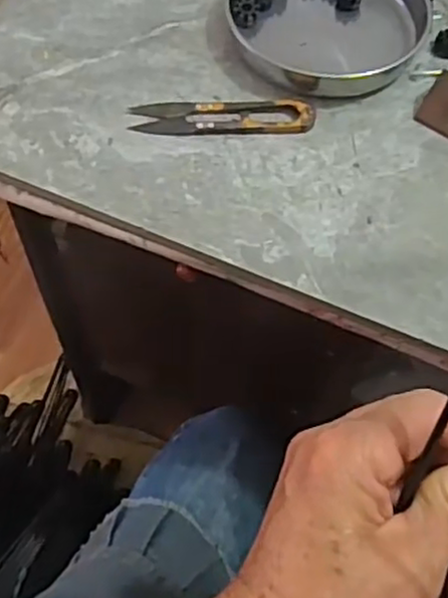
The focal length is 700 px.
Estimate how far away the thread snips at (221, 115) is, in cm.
44.9
